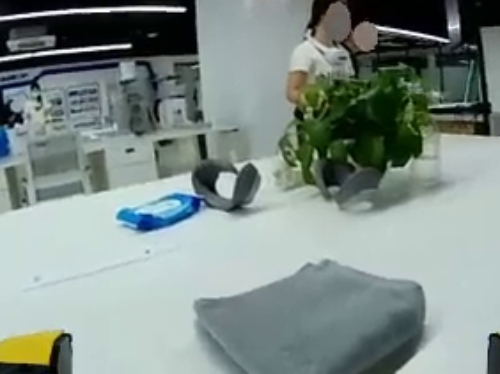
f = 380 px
> Is the potted plant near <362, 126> too wide to fit in the gripper, which opens to 81 centimetres? Yes or no?
no
> To move the potted plant near <362, 126> onto the spot where the blue packet near <169, 210> is, which way and how far in camera left/right, up/down and forward/back?
left by 41.4 centimetres, then down by 18.0 centimetres, then back by 6.1 centimetres
> Judging by depth from the camera, is the grey towel near <314, 328> closer or farther than the potted plant?
closer
> Direction check: does moving the grey towel near <314, 328> to the blue packet mean going left or right in the image?
left
> As seen in the frame, should the grey towel near <314, 328> be carried up or down to reach the blue packet?
up
